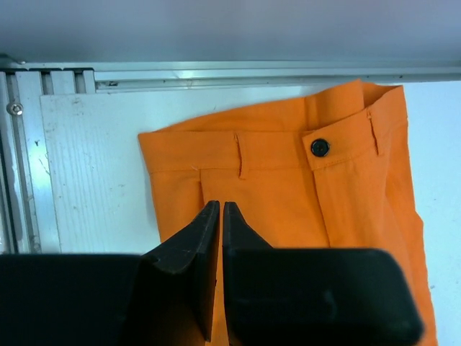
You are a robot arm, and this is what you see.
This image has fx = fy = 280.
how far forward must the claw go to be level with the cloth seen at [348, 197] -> 10.0 centimeters
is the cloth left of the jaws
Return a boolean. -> false
